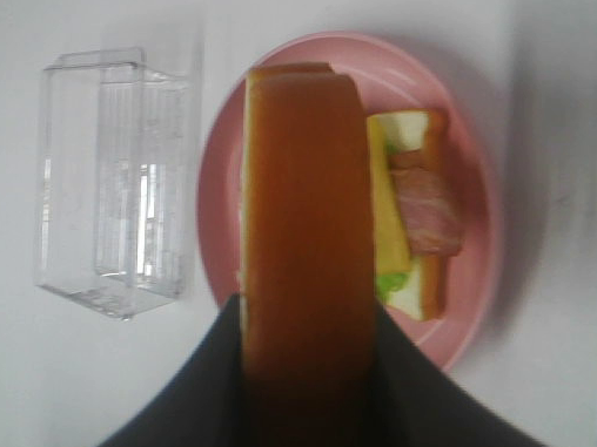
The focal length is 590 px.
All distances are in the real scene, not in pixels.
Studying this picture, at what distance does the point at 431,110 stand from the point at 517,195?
0.058 m

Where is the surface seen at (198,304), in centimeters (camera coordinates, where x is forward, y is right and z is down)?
(43.8, -7.4, 6.0)

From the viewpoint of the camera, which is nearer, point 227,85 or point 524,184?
point 524,184

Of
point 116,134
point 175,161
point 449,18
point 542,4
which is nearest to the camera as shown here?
point 542,4

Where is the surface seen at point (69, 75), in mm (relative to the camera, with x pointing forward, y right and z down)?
(496, -196, -127)

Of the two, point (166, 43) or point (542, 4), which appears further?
point (166, 43)

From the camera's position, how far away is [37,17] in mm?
587

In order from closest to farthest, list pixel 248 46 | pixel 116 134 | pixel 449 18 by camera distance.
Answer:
pixel 449 18, pixel 248 46, pixel 116 134

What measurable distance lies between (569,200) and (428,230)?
0.214 ft

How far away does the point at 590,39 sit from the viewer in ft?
0.867

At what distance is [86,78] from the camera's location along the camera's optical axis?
1.673 feet

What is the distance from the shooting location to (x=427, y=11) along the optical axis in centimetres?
31.2

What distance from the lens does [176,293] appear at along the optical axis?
45.1cm

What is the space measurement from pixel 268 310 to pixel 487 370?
245 mm

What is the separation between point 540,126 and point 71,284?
40.3 cm

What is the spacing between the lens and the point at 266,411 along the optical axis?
0.284ft

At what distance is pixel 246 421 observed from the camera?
0.281 feet

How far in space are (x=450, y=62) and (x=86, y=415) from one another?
442 millimetres

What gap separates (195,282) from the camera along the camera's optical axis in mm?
439

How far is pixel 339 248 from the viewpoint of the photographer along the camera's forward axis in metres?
0.085

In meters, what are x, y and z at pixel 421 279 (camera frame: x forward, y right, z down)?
(0.295, 0.061, 0.028)

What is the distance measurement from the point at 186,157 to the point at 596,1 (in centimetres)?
28.6
